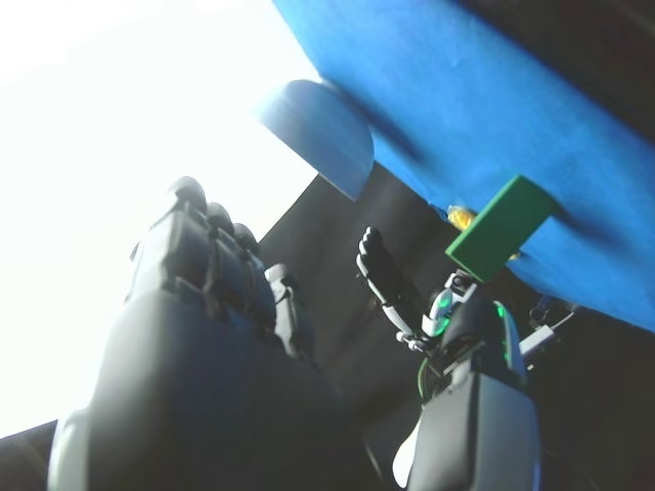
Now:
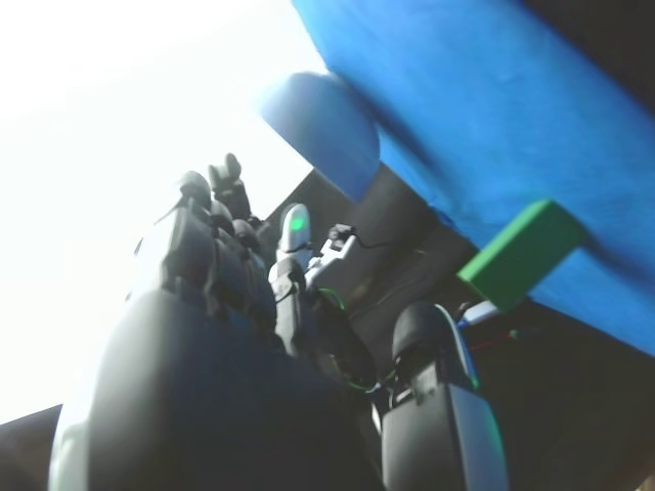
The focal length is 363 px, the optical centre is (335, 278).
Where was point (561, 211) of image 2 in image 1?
[529, 183]
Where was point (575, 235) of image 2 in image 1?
[546, 206]
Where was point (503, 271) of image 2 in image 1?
[480, 243]
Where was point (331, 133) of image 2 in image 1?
[324, 133]
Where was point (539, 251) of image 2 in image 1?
[513, 222]
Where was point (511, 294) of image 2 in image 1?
[489, 264]
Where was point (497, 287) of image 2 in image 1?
[476, 259]
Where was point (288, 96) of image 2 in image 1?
[284, 102]
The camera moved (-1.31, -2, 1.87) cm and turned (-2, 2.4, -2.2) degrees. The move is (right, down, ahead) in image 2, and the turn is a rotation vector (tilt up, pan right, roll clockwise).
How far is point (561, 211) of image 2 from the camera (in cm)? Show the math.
Match in image 1: (529, 183)
Lens distortion: too large to triangulate
Depth by eye ≈ 17.0 cm
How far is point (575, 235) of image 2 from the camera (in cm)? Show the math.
Match in image 1: (546, 206)
Lens distortion: too large to triangulate
Depth by eye ≈ 17.2 cm
